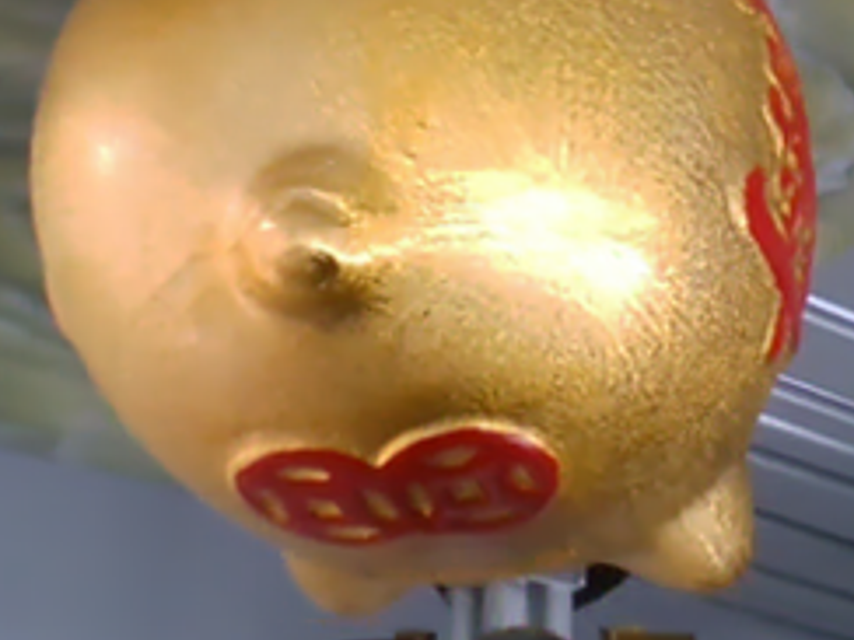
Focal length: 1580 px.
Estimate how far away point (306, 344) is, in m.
0.22
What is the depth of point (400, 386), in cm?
22.3
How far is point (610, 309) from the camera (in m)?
0.23
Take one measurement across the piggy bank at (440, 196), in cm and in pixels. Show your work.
Real span ≈ 12.4 cm
Opposite edges: (35, 222), (810, 174)
Span in pixels = √((810 - 35)² + (222 - 174)²) = 776 px
